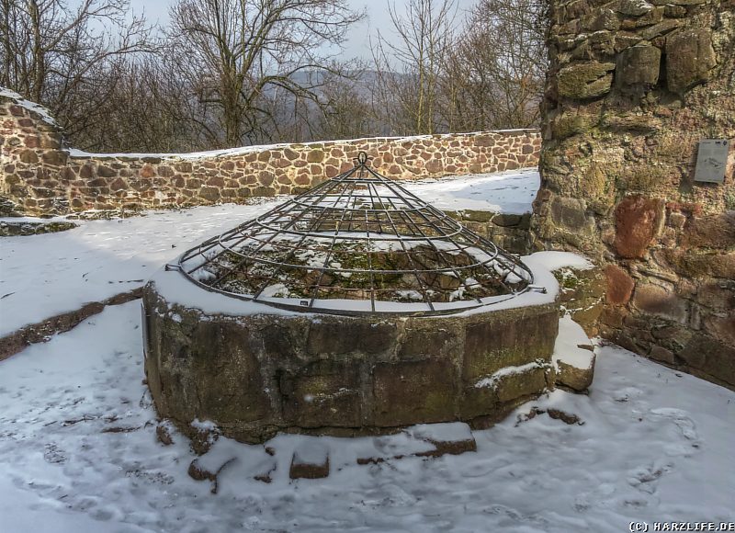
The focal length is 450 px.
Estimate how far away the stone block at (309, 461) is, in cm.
209.8
